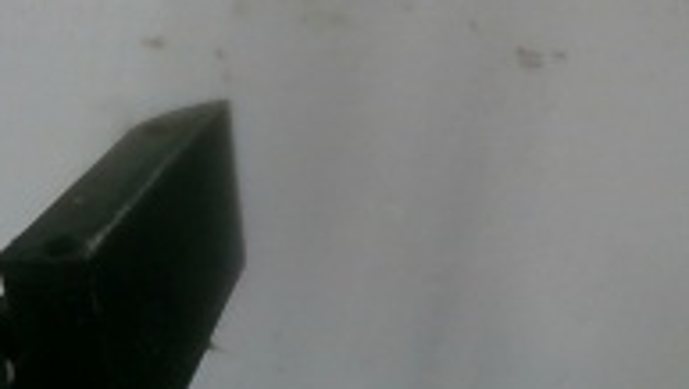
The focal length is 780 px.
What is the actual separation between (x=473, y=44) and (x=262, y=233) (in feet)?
0.31

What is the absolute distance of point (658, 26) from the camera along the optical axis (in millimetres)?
234

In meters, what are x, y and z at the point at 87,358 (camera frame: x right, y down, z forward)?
(-0.023, 0.015, 0.074)

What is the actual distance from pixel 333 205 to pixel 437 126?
0.141 feet

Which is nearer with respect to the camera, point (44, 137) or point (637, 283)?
point (637, 283)

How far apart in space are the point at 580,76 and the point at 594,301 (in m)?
0.07

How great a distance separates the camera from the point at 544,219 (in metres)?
0.25

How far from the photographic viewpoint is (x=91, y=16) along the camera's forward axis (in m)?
0.27

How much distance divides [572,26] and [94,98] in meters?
0.16

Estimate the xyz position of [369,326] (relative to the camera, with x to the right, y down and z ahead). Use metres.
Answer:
(0.009, 0.043, 0.262)

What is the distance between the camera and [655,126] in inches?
9.34

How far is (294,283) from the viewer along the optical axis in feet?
0.87

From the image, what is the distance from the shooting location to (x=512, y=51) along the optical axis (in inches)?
9.58

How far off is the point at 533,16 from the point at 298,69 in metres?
0.08

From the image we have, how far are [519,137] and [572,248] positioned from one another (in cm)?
4.0

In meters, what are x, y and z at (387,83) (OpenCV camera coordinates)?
(0.015, -0.036, 0.252)

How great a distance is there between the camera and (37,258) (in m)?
0.07

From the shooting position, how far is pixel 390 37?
250 mm

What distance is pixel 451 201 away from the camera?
0.25 meters

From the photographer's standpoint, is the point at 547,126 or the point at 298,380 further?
the point at 298,380
